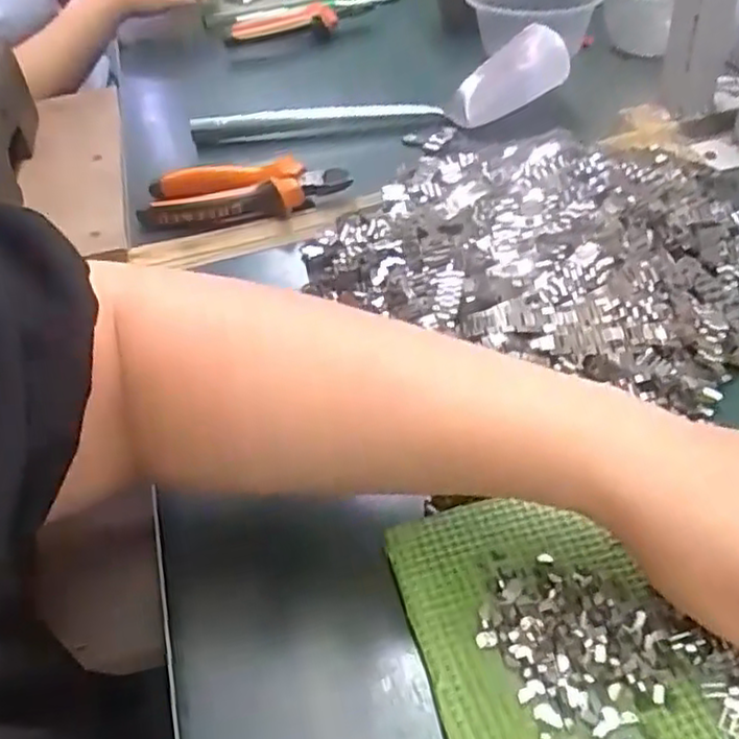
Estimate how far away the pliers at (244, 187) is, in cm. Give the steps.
Edge pixels: (136, 212), (348, 187)
Real size parallel to the image plane ~ 15.1 cm
Apparent size = sqrt((348 - 136)**2 + (212 - 187)**2) = 213 px
Focal length ~ 730 px
Distance from the camera = focal length * real size / apparent size = 730 * 15.1 / 213 = 51.8 cm
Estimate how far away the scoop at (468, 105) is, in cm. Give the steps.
Edge pixels: (198, 144), (564, 41)
Real size parallel to the image plane ~ 31.2 cm
Apparent size = sqrt((564 - 198)**2 + (144 - 41)**2) = 380 px
Distance from the camera = focal length * real size / apparent size = 730 * 31.2 / 380 = 59.9 cm
